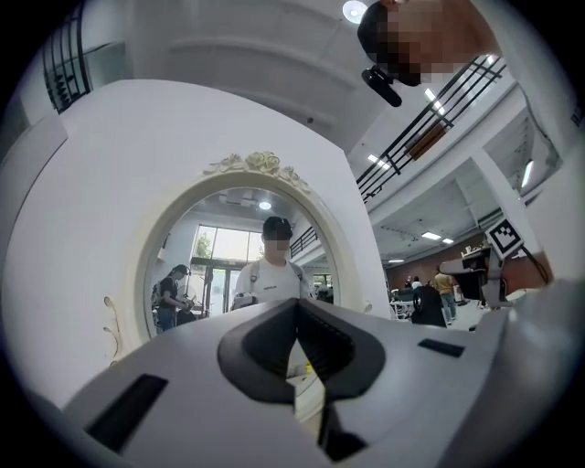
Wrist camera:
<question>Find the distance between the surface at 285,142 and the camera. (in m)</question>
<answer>Around 0.554 meters</answer>
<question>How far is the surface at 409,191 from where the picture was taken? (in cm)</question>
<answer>Around 184.0 centimeters</answer>
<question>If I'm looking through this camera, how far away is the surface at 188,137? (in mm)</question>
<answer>Around 361 millimeters</answer>
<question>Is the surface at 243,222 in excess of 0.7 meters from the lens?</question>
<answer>No</answer>
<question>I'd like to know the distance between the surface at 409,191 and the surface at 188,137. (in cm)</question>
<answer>Around 273.5 centimeters</answer>
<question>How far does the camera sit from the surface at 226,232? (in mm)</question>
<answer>Around 326 millimeters</answer>
